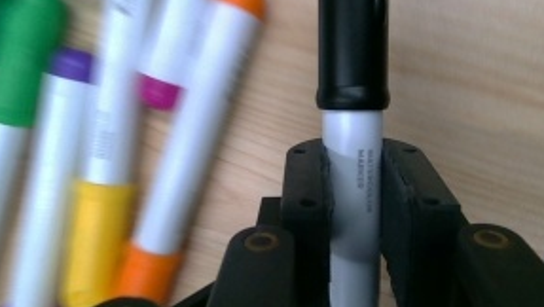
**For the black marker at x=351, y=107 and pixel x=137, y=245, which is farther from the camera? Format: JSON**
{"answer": "pixel x=137, y=245"}

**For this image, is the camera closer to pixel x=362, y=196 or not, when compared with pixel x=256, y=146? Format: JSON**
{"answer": true}

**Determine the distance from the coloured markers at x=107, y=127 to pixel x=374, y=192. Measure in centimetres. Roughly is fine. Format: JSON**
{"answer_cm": 9}

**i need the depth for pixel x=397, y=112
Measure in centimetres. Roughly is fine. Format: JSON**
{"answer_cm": 13}

